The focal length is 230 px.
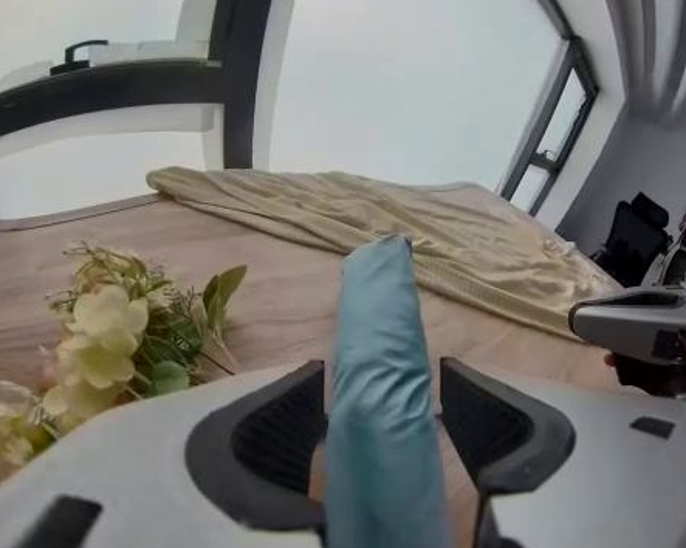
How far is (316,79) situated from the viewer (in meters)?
0.55

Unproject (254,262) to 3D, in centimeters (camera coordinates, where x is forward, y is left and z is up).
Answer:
(24.9, 9.5, 1.1)

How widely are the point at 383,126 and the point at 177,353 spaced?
88.1 cm

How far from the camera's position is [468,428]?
70 millimetres

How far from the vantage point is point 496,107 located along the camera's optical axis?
2.835 ft

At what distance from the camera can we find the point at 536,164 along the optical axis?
131.7cm

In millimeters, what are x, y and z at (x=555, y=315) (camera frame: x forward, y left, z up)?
(238, -280, -64)

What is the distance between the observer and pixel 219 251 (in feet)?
0.82

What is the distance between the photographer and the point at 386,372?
0.12 meters

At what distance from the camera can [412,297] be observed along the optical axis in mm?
153

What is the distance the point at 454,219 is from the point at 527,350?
282mm

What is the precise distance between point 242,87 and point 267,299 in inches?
20.99

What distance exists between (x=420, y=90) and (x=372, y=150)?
0.30 m

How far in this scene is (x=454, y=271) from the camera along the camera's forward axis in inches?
10.71

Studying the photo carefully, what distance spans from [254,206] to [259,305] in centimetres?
16.1

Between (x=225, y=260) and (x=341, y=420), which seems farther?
(x=225, y=260)

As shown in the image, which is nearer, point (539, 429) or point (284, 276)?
point (539, 429)

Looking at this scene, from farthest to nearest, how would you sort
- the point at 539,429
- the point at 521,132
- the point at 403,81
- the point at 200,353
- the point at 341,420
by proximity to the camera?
the point at 521,132 > the point at 403,81 > the point at 200,353 > the point at 341,420 > the point at 539,429

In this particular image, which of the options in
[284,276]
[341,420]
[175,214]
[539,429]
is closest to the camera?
[539,429]

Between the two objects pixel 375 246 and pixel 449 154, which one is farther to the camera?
pixel 449 154

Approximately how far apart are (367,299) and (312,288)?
96mm

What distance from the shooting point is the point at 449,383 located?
0.09m

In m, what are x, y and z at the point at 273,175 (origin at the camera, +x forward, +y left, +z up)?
(0.379, 0.123, 0.166)
